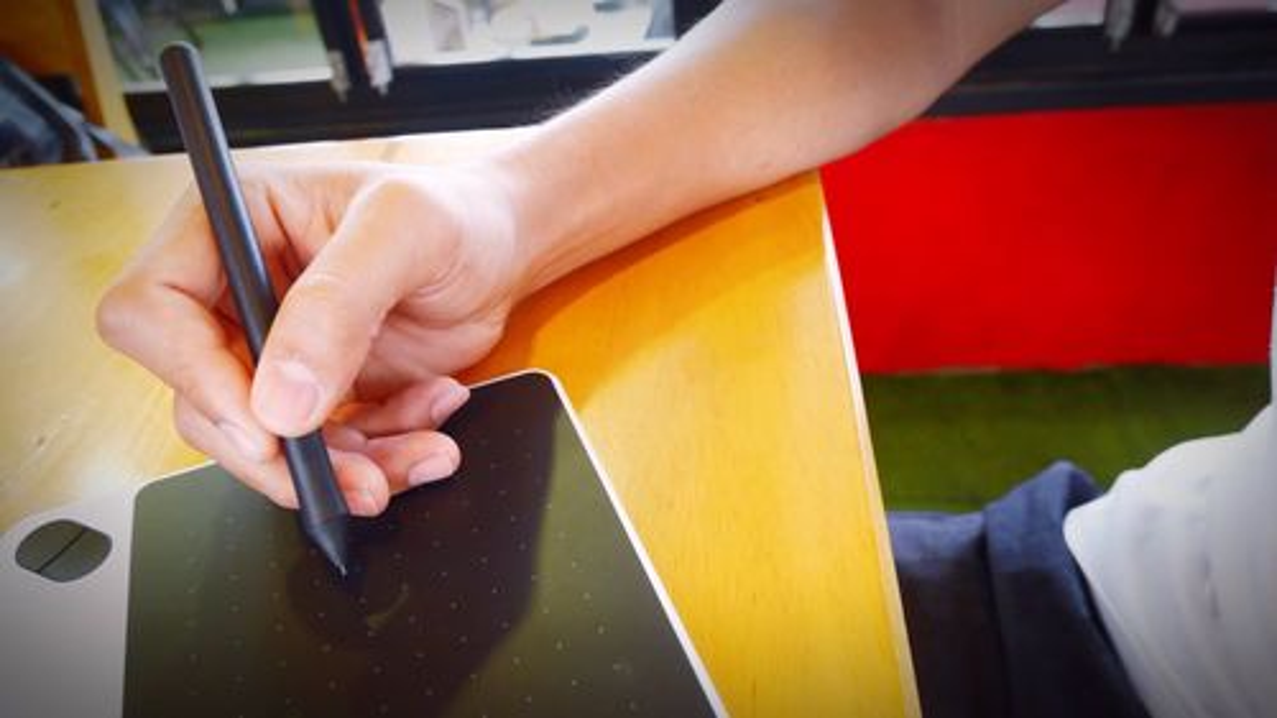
(1) What is the direct line distance between the point at <486, 259> and the pen barrel located at <249, 284>? Measure in cm. No need to be exact. Tell me briefly.
Solution: They're about 8 cm apart.
(2) Give me the depth of the pen barrel located at <249, 284>. Measure in cm. No need to be exact. Tell me briefly.
Solution: It's about 27 cm away.
(3) Estimate the distance between the camera and the point at <231, 213>. Measure in cm. No need to be exact. Tell me briefly.
Solution: Maybe 27 cm.
(4) Depth estimate for the point at <1068, 594>, please. Measure in cm. No need to be exact. Tell me briefly.
Solution: It's roughly 33 cm from the lens.
